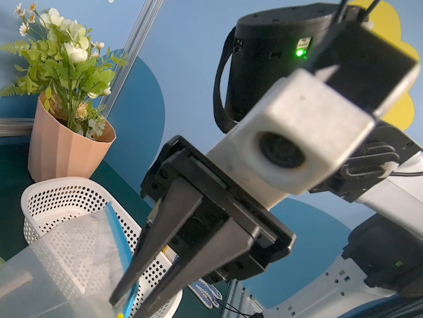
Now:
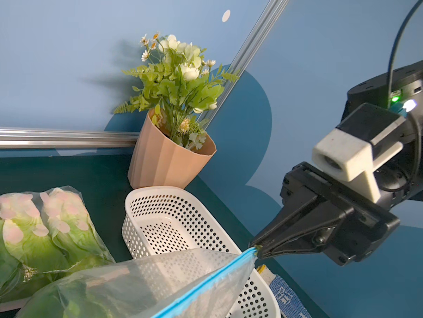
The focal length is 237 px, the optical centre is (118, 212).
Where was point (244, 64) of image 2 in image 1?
[136, 50]
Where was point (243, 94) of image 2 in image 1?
[138, 81]
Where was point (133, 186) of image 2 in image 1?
[34, 179]
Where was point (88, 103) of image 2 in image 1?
out of view
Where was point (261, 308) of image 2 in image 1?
hidden
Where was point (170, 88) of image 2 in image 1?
[59, 70]
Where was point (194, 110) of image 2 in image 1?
[89, 95]
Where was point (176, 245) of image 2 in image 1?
[85, 240]
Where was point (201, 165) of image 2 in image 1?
[102, 153]
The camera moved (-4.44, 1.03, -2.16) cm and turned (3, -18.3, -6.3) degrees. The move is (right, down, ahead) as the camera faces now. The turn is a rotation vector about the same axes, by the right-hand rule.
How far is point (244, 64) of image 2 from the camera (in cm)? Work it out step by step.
Same point in image 1: (136, 50)
Lens distortion: small, but non-square pixels can throw off triangulation
Estimated depth ~ 71.8 cm
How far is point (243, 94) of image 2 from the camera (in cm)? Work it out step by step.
Same point in image 1: (138, 81)
Lens distortion: small, but non-square pixels can throw off triangulation
Estimated depth ~ 74.5 cm
